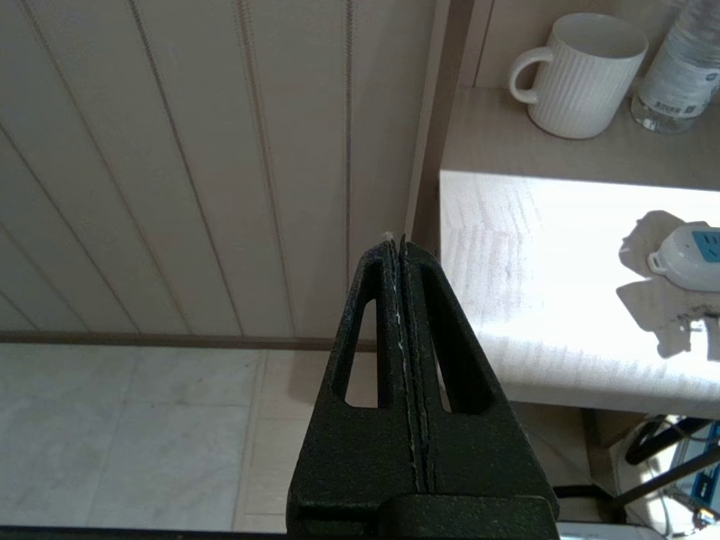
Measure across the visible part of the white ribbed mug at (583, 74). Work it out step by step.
Real size ~ 10.5 cm
Opposite edges: (535, 48), (624, 96)
Apparent size = sqrt((624 - 535)**2 + (96 - 48)**2) = 101 px
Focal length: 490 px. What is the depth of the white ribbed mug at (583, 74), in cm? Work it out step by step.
Distance from the camera = focal length * real size / apparent size = 490 * 10.5 / 101 = 50.9 cm
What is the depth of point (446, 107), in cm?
40.4
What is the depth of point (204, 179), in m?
0.719
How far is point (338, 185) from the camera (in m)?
0.715
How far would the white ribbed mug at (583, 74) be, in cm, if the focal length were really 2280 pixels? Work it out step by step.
Distance from the camera = focal length * real size / apparent size = 2280 * 10.5 / 101 = 237.0 cm
